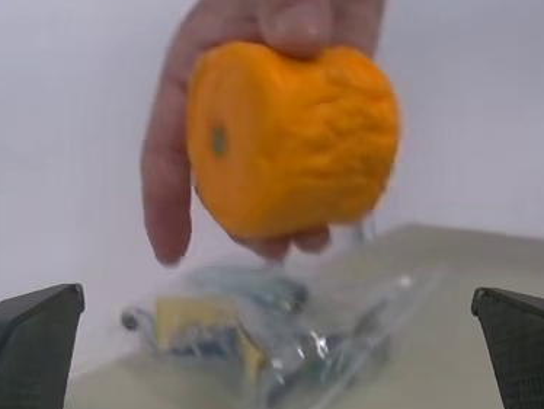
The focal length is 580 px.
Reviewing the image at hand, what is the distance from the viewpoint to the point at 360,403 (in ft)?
1.496

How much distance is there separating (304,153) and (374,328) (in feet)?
1.171

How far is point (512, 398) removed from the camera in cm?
9.2

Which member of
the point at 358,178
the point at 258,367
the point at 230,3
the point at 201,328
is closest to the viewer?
the point at 358,178

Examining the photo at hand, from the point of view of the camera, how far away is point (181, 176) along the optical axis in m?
0.204

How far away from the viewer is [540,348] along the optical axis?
8.5 centimetres

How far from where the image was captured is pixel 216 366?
51.3 centimetres

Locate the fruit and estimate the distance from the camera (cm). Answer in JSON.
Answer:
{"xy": [293, 141], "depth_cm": 14.5}

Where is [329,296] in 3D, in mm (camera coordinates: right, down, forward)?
(52, 85, 528)

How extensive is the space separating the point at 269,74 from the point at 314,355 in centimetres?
32.8

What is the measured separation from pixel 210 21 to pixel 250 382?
28.6 centimetres

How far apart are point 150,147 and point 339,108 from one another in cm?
8.3

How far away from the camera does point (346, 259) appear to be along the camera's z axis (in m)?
0.790

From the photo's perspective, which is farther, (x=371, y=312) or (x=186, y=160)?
(x=371, y=312)

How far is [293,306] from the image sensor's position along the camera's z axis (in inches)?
20.02

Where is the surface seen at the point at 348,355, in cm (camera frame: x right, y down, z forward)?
(6.0, 12.0, 45.2)

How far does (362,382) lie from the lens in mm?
483

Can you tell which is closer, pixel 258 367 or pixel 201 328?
pixel 258 367
